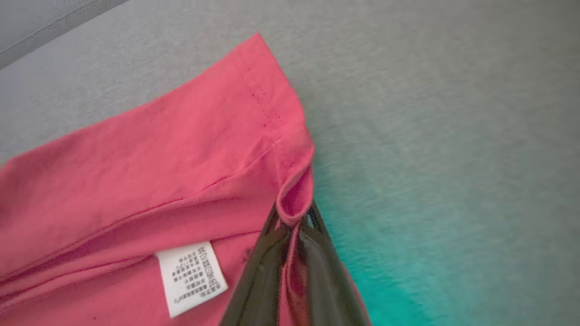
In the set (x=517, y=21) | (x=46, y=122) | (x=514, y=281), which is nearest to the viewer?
(x=514, y=281)

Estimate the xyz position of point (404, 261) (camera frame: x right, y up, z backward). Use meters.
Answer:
(0.049, -0.034, -0.095)

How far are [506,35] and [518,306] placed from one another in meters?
0.140

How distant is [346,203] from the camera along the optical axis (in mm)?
106

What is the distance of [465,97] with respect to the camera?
111mm

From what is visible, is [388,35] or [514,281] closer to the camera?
[514,281]

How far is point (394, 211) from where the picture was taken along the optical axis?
0.101 meters

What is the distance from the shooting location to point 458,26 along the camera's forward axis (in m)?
0.125

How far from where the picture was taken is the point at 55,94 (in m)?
0.178

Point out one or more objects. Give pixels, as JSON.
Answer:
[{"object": "white printed care label", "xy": [192, 275]}]

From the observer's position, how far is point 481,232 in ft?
0.306

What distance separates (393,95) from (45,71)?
1.009 ft

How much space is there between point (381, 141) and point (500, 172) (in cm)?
5.4

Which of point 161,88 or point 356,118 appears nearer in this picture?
point 356,118

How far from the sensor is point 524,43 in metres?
0.115

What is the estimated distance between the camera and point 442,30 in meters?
0.126

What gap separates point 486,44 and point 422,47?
35mm

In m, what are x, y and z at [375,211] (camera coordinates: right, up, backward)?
(0.039, -0.014, -0.103)
